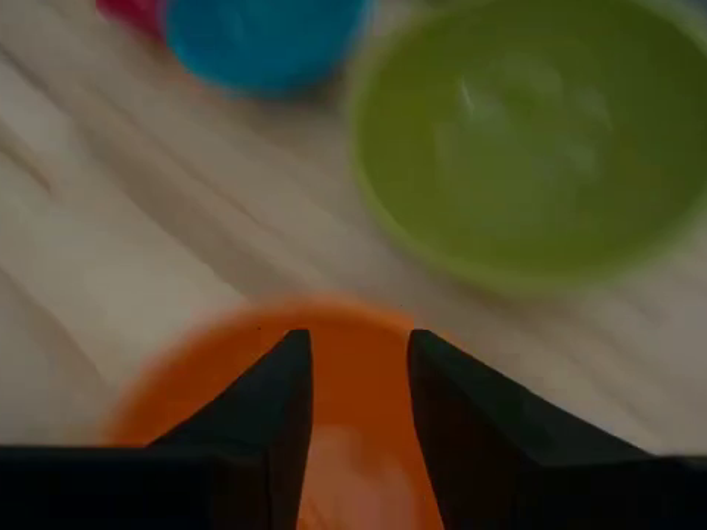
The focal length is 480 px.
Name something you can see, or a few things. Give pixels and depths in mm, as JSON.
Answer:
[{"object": "green bowl", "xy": [544, 140], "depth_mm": 298}]

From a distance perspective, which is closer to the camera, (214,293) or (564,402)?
(564,402)

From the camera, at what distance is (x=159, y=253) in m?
0.352

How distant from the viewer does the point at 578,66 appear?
0.290 meters

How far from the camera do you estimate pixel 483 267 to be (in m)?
0.239

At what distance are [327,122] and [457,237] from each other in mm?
154

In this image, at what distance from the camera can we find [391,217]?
0.255 m

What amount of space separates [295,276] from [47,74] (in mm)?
318

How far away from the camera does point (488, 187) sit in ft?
0.995

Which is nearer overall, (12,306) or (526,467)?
(526,467)

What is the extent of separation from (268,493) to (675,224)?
0.243 meters

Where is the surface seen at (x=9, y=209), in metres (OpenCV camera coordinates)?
(-0.296, -0.048, 0.382)

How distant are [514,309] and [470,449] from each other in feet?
0.821

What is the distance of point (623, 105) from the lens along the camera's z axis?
0.896 feet

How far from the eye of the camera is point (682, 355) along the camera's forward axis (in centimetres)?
29.1

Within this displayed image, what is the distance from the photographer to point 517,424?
0.065m

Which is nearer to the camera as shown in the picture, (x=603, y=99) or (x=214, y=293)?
(x=603, y=99)

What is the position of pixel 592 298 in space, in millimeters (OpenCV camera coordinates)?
(146, 20, 306)
